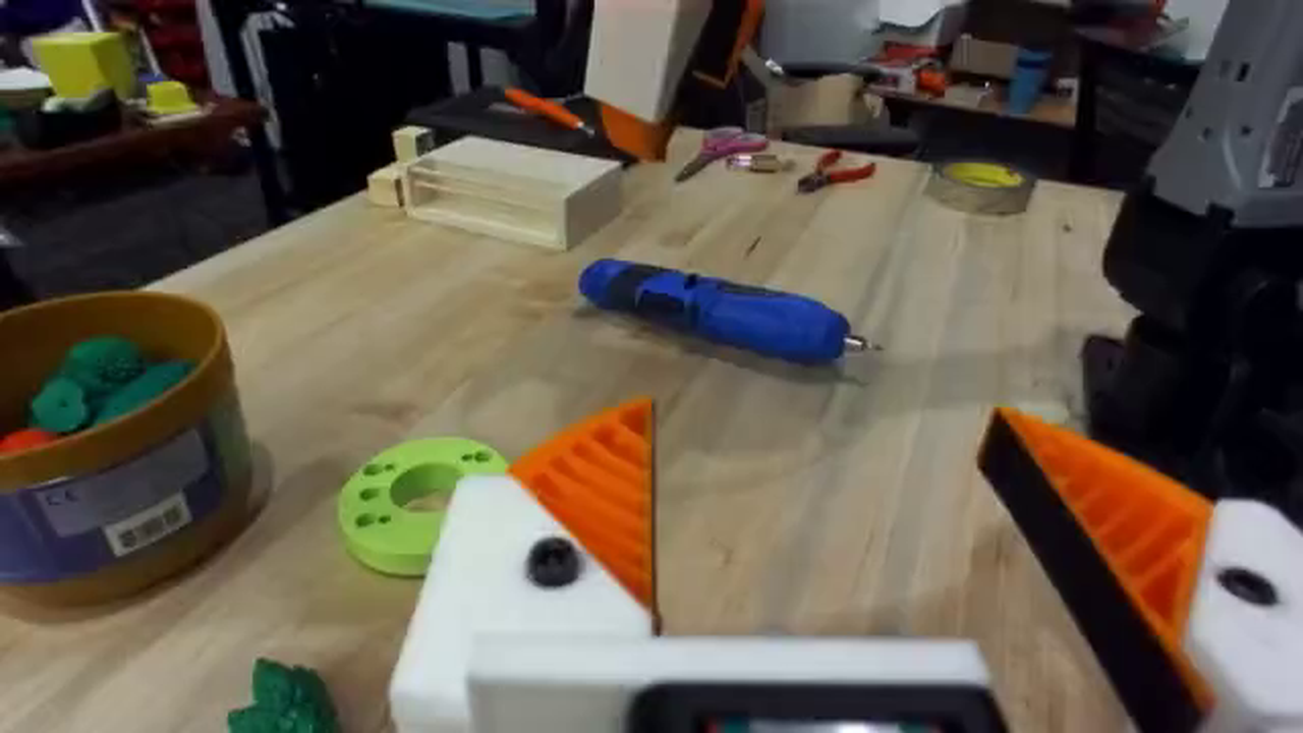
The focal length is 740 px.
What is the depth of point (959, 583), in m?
0.365
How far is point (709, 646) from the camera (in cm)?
10.2
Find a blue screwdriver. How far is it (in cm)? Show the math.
Pixel: (766, 322)
Edge pixels: (580, 278), (878, 347)
Apparent span = √((878 − 580)² + (347 − 278)²) = 306 px
Real span ≈ 23.0 cm
Depth = focal length × real span / apparent span = 740 × 23.0 / 306 = 55.6 cm
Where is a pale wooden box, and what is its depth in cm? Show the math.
Pixel: (526, 194)
Edge pixels: (406, 173), (618, 211)
Apparent span = √((618 − 406)² + (211 − 173)²) = 215 px
Real span ≈ 21.2 cm
Depth = focal length × real span / apparent span = 740 × 21.2 / 215 = 73.0 cm
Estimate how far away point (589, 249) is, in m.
0.682
